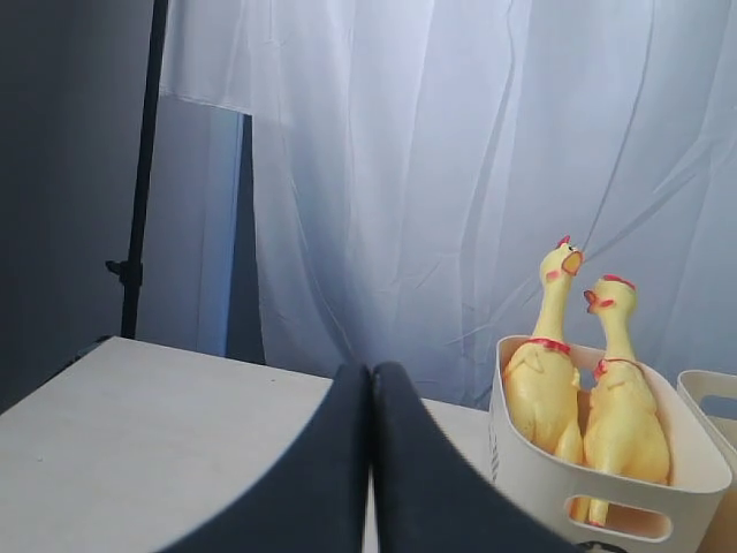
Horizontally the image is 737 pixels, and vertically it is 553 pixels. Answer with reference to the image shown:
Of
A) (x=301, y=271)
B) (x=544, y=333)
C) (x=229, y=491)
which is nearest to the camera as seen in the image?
(x=229, y=491)

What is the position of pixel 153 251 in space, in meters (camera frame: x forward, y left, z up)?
(1.183, 0.444, -0.002)

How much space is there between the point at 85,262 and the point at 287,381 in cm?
72.4

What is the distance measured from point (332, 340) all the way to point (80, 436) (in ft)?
1.636

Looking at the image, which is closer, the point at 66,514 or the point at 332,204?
the point at 66,514

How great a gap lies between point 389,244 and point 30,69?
0.830m

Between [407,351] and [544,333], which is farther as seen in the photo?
[407,351]

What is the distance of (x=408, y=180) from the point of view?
86.6 centimetres

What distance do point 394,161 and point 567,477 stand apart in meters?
0.540

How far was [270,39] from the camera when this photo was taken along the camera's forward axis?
0.876 m

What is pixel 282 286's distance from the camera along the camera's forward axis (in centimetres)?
104.6

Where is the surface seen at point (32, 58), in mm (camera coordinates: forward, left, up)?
(1137, 664, 382)

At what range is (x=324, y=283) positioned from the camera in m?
1.004

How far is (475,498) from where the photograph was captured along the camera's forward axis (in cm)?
7.0

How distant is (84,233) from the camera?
123.5cm

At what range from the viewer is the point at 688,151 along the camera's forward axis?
77.5 cm

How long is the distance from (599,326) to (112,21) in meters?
1.000

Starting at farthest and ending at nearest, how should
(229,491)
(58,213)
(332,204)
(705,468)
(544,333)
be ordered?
(58,213), (332,204), (544,333), (229,491), (705,468)

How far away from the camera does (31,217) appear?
1265 millimetres

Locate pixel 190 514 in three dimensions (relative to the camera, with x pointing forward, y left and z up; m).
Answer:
(0.520, 0.161, -0.239)

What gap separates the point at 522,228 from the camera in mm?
840

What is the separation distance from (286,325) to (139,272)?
0.953 feet

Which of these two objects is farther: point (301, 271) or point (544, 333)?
point (301, 271)
